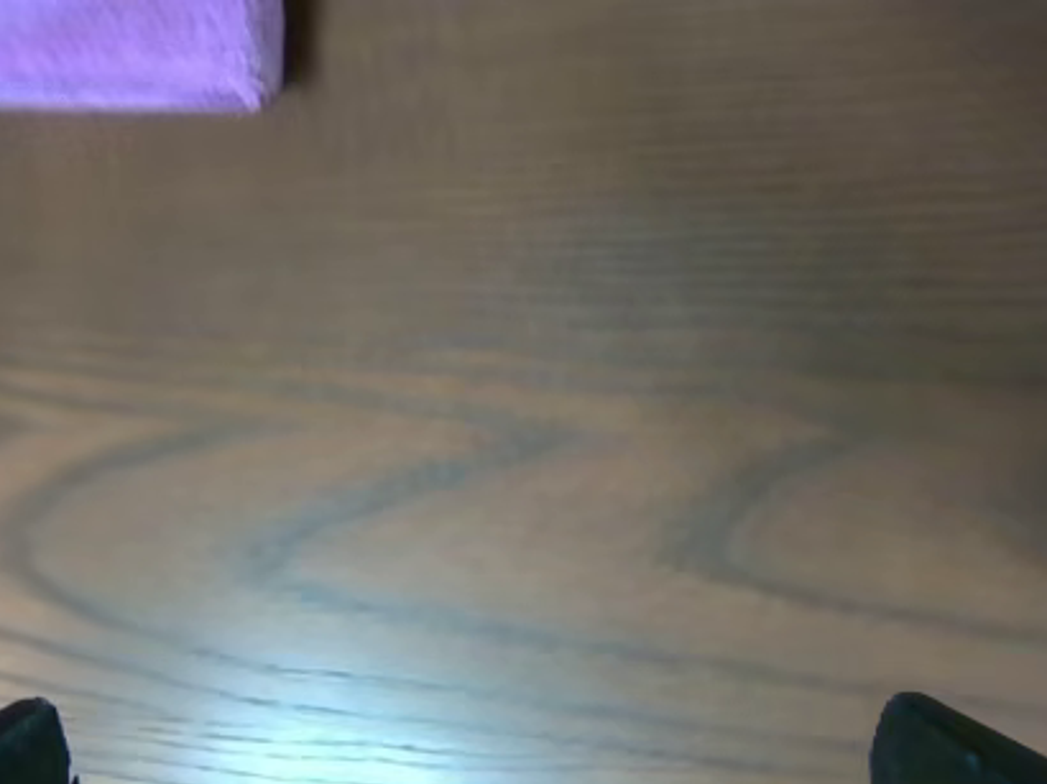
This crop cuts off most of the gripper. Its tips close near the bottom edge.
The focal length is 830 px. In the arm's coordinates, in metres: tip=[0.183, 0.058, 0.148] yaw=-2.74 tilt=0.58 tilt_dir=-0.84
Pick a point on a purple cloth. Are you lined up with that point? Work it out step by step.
Purple cloth: at (121, 54)
Where the gripper would land: (569, 633)
Offset right in the image ~ -0.153 m
Offset up in the image ~ 0.197 m
Image right, in the arm's axes = (cos(yaw), sin(yaw)) = (cos(-2.74), sin(-2.74)) = (-0.920, -0.391)
Image up, in the arm's axes = (-sin(yaw), cos(yaw)) = (0.391, -0.920)
Move = offset right * image right + offset up * image up = -0.153 * (-0.920, -0.391) + 0.197 * (0.391, -0.920) = (0.218, -0.121) m
New position = tip + move = (0.183, 0.058) + (0.218, -0.121) = (0.401, -0.063) m
Distance to move = sqrt(0.218**2 + (-0.121)**2) = 0.249 m
Lined up (within 0.02 m)? 0.249 >= 0.02, so no
